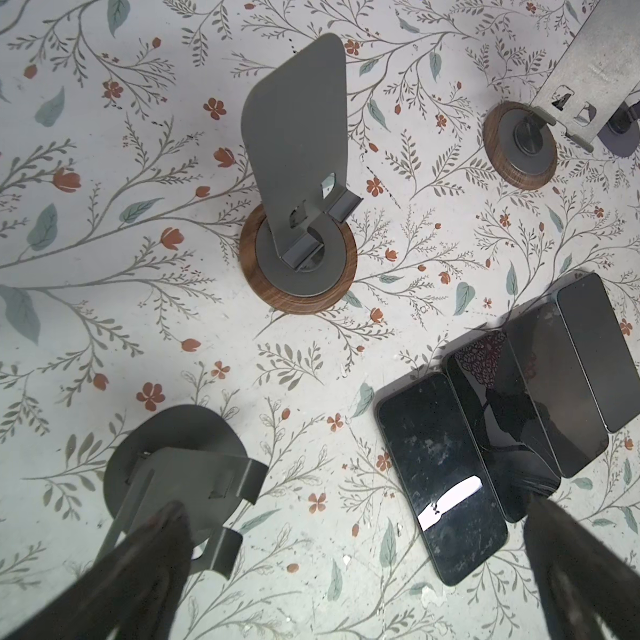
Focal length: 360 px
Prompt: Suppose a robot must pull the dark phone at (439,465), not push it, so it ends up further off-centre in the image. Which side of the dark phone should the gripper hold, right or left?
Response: Right.

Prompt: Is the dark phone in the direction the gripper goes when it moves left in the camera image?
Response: No.

